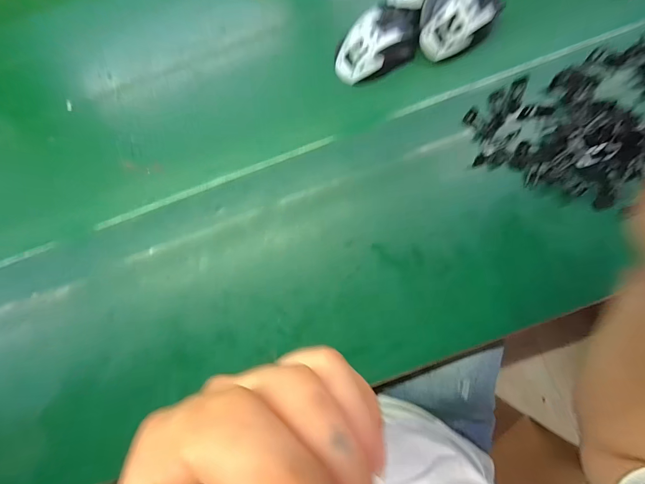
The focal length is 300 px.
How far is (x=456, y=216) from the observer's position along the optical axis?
375 millimetres

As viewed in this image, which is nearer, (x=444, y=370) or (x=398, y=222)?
(x=398, y=222)

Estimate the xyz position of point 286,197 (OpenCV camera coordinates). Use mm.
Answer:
(-46, -56, 386)

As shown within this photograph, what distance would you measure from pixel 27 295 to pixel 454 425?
23.15 inches

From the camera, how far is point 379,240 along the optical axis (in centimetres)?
37.3

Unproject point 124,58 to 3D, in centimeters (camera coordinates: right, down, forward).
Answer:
(-26.9, -24.9, 42.4)

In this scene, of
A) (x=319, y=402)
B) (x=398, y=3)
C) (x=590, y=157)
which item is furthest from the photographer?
(x=398, y=3)

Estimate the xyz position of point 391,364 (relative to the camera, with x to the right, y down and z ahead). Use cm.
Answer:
(8.3, 14.7, 35.8)

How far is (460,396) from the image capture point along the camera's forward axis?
0.41m

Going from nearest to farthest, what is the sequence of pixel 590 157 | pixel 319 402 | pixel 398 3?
1. pixel 319 402
2. pixel 590 157
3. pixel 398 3

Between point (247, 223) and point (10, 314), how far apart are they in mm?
321

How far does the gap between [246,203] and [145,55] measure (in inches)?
9.99

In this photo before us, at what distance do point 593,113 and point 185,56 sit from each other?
1.704 ft

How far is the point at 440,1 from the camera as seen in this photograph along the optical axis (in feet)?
1.19

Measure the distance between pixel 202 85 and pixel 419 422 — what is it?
53.5 centimetres

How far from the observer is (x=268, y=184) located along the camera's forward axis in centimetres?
39.1

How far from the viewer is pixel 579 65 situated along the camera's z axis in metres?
0.38

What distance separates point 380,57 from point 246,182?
8.93 inches

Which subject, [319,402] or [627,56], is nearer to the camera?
[319,402]

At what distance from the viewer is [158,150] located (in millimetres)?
410

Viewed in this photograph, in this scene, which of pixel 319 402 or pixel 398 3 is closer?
pixel 319 402

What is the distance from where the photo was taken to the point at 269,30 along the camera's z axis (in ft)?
1.40

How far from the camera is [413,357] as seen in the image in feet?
1.17
